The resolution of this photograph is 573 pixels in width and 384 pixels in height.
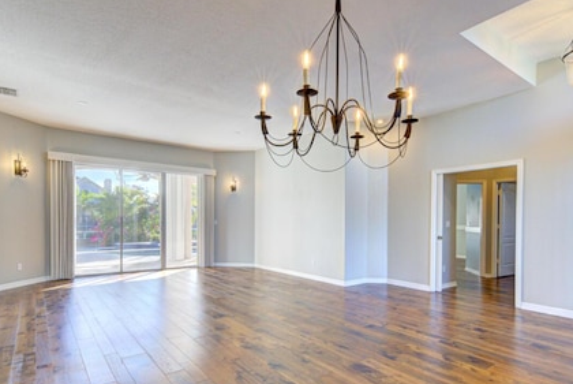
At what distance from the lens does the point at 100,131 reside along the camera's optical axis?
6.67 m

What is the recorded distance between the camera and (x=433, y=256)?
5291 mm

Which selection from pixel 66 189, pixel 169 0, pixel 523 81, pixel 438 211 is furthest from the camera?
pixel 66 189

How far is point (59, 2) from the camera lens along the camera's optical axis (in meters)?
2.69

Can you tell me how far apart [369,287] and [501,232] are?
127 inches

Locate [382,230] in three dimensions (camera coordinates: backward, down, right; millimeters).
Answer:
(-6084, 720, 1768)

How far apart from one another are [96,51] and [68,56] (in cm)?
37

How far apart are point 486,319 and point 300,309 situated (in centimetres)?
224

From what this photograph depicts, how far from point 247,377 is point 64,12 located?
10.3 ft

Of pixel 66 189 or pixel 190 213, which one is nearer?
pixel 66 189

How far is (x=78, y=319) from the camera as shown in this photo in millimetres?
3950

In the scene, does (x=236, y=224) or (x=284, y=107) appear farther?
(x=236, y=224)

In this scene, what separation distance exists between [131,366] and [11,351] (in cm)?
123

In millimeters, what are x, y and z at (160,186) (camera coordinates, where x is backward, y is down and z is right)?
(-7604, -79, -2729)

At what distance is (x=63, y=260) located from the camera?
6327 millimetres

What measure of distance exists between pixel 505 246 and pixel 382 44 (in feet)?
18.6

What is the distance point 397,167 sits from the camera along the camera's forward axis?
597 cm

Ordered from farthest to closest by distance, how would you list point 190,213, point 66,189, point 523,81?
point 190,213 > point 66,189 > point 523,81

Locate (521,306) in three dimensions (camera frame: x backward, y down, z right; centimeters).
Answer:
(-422, 151, 308)

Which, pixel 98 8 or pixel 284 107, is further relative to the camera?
pixel 284 107

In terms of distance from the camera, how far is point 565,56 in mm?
3170

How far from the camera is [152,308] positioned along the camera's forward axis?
4.41 metres

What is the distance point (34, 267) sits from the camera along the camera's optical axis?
602 cm
